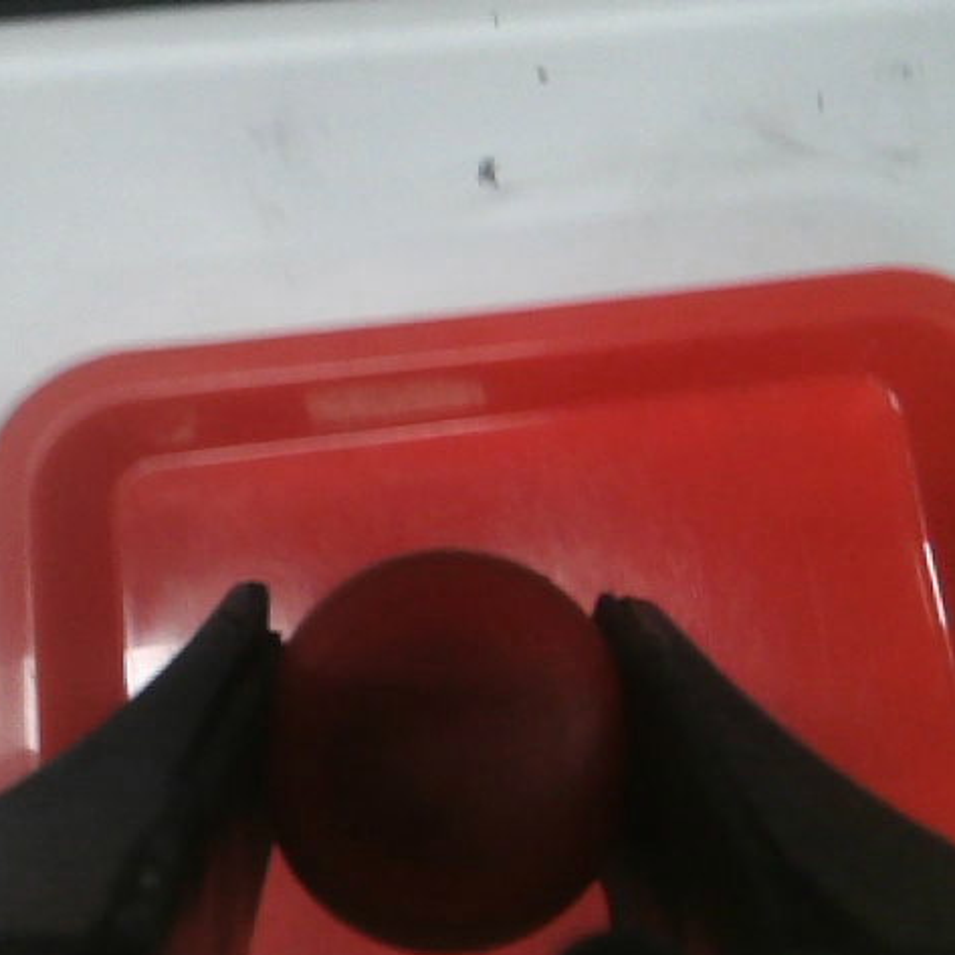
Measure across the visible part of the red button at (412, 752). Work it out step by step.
Actual span: about 3.6 cm
Opposite edges: (267, 752), (620, 752)
Apparent span = 620 - 267 = 353 px
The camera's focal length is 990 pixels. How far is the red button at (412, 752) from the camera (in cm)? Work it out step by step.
Depth = focal length * actual span / apparent span = 990 * 3.6 / 353 = 10.1 cm
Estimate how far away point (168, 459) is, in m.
0.26
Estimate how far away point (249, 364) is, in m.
0.24
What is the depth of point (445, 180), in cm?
28.1
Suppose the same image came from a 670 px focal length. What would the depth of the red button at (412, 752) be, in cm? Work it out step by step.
Depth = focal length * actual span / apparent span = 670 * 3.6 / 353 = 6.8 cm
